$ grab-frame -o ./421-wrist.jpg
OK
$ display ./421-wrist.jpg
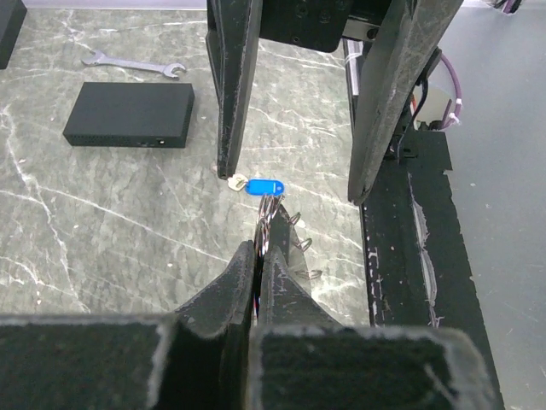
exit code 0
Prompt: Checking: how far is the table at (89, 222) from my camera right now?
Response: 45.1cm.

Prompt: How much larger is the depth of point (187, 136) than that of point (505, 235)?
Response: Approximately 7.6cm.

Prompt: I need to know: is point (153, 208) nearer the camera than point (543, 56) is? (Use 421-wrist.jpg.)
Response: yes

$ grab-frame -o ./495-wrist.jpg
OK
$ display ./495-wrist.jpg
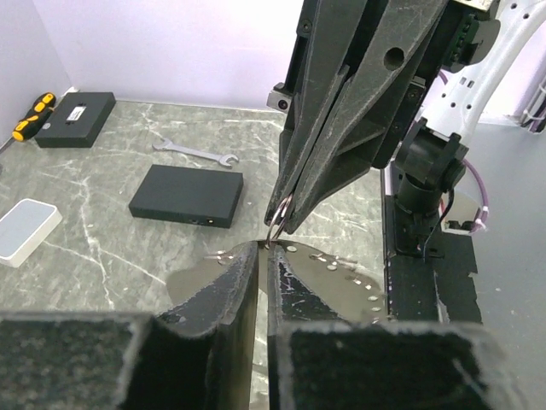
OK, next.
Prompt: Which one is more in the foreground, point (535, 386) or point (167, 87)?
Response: That would be point (535, 386).

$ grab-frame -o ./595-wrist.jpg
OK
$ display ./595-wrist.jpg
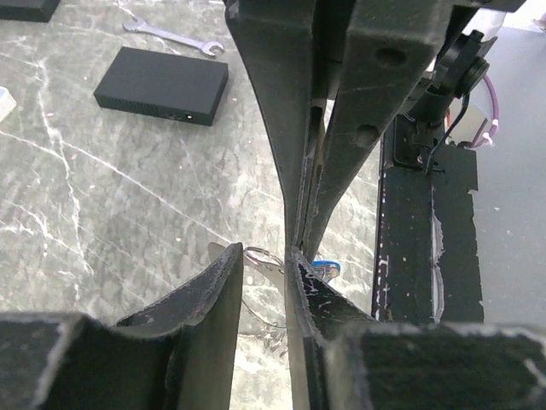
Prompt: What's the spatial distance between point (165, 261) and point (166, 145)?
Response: It comes to 16.1cm.

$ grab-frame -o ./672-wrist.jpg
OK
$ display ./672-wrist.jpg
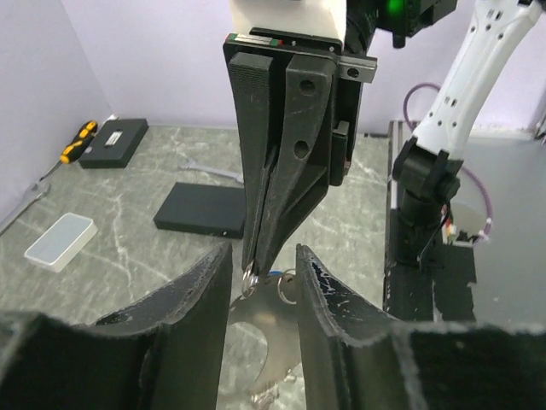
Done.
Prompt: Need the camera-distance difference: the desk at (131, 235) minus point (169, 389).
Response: It's 58.5cm deeper.

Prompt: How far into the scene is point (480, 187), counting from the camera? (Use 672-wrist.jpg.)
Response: 63.9cm, roughly.

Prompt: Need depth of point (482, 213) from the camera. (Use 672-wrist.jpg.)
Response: The depth is 59.9cm.

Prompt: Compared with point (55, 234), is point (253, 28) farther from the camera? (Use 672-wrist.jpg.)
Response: no

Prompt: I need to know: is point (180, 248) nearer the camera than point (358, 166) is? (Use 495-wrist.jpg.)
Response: no

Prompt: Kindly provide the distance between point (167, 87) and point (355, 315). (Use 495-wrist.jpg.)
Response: Just about 64.8cm.

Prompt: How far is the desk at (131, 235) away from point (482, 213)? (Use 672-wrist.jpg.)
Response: Close to 59.7cm.

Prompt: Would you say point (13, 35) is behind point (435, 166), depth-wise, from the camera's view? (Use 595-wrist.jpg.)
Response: yes

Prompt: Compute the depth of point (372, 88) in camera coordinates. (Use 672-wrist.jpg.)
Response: The depth is 77.4cm.

